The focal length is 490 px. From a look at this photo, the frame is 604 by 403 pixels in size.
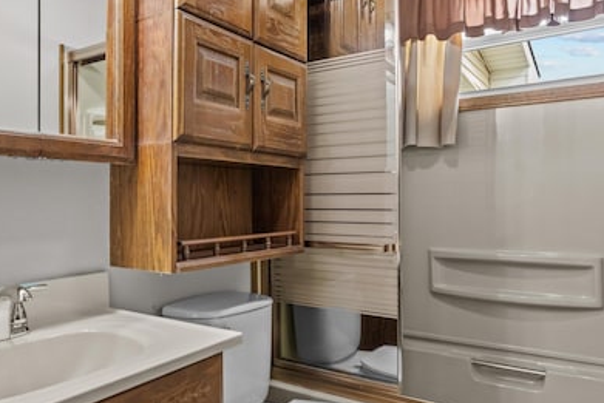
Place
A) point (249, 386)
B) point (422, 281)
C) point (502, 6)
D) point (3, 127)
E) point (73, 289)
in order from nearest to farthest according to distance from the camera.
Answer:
point (3, 127) → point (73, 289) → point (249, 386) → point (502, 6) → point (422, 281)

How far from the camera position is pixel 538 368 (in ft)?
7.00

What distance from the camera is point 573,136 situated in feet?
6.96

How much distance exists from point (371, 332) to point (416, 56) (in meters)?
1.18

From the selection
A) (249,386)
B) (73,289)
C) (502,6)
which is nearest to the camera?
(73,289)

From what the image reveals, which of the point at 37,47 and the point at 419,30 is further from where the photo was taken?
the point at 419,30

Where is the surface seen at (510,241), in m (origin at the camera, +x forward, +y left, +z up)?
(2.20, -0.93, -0.18)

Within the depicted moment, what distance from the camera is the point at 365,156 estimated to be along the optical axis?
6.12 feet

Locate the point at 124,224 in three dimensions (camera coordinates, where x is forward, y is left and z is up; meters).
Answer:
(1.40, 0.52, -0.07)

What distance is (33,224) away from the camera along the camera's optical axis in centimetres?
124

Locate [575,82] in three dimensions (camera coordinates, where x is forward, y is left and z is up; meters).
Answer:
(2.12, -1.16, 0.50)

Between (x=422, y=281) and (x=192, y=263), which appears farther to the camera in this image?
(x=422, y=281)

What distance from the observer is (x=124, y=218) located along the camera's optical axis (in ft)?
4.59

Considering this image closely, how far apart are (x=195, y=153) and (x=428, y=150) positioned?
1362 mm

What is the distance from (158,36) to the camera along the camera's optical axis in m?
1.33

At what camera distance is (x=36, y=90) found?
3.85ft

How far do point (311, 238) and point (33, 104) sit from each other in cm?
112

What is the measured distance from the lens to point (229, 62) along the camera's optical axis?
4.79 feet

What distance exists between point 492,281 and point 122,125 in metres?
1.73

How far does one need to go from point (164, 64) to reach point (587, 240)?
5.98 ft

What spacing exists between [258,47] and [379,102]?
525mm

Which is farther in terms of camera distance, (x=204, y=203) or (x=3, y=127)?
(x=204, y=203)

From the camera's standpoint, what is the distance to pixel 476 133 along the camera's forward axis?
7.52 feet
